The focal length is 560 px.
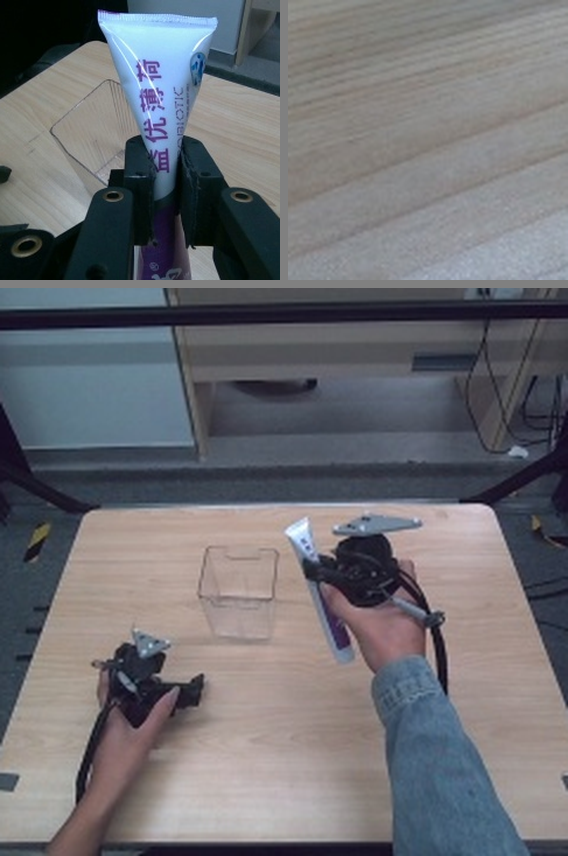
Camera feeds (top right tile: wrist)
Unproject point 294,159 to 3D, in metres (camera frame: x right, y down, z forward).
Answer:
(-0.028, 0.004, 0.116)

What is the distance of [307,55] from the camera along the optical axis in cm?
12.9

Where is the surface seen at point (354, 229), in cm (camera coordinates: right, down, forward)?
(-1.5, 1.8, 11.0)

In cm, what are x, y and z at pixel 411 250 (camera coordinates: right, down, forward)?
(-0.4, 2.2, 10.9)

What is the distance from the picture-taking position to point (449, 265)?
4.28 inches

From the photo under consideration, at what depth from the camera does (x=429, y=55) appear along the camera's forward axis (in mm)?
133

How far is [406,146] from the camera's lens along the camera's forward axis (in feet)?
0.395

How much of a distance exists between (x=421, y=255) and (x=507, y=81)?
0.046m

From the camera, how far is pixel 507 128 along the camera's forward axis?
0.126 meters

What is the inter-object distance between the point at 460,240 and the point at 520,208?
0.014 metres

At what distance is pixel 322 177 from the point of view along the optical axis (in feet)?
0.375

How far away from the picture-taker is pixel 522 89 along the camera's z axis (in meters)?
0.131

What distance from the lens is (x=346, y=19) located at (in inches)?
5.32

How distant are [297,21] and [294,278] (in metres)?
0.062

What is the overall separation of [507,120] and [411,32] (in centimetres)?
3.1

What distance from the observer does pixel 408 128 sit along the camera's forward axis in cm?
12.3
